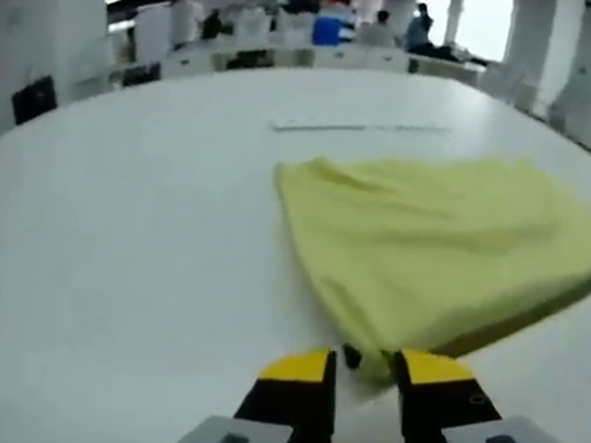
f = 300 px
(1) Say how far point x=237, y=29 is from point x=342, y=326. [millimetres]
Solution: Just about 2268 millimetres.
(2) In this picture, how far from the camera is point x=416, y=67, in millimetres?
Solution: It's roughly 2448 millimetres from the lens.
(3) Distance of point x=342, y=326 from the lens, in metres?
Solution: 0.135 metres.
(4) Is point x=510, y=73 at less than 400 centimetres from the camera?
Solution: yep
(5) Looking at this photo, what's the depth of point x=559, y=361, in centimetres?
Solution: The depth is 10.7 centimetres.
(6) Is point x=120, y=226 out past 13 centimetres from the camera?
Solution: yep
